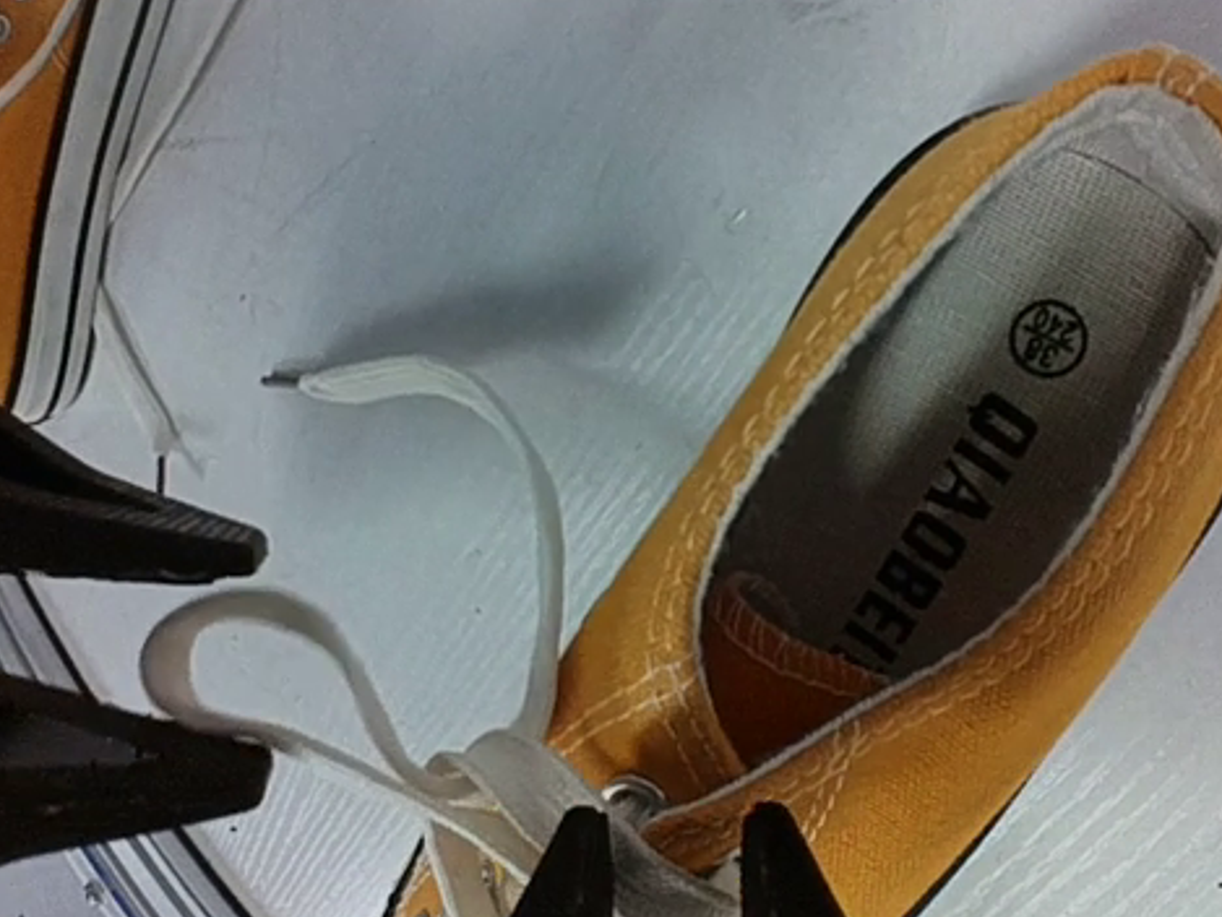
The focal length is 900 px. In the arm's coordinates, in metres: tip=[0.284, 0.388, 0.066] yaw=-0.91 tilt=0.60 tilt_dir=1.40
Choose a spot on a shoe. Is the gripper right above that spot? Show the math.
Shoe: pixel (11, 115)
Going straight down, the gripper lands at: (704, 826)
Offset right in the picture ≈ -0.233 m
Offset up in the picture ≈ 0.130 m
Picture right, in the arm's axes = (cos(yaw), sin(yaw)) = (cos(-0.91), sin(-0.91)) = (0.614, -0.790)
Picture up, in the arm's axes = (-sin(yaw), cos(yaw)) = (0.790, 0.614)
Move = offset right × picture right + offset up × picture up = -0.233 × (0.614, -0.790) + 0.130 × (0.790, 0.614) = (-0.040, 0.264) m
New position = tip + move = (0.284, 0.388) + (-0.040, 0.264) = (0.244, 0.652) m
Length of the move = √((-0.040)² + 0.264²) = 0.267 m
Lined up (within 0.02 m)? 0.267 ≥ 0.02, so no
